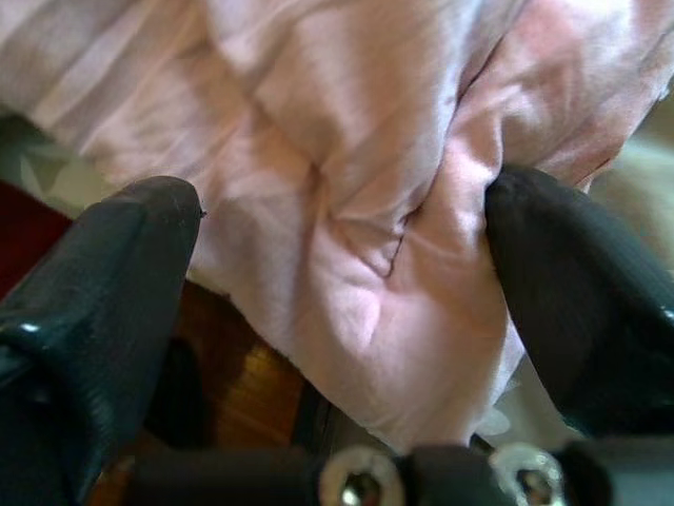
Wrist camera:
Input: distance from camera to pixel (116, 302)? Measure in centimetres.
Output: Maybe 6.0 centimetres.
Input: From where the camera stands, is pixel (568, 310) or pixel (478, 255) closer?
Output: I'd say pixel (568, 310).
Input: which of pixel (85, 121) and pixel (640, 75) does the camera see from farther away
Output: Pixel (85, 121) is farther.
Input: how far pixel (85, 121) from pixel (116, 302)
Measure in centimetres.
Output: 7.0 centimetres
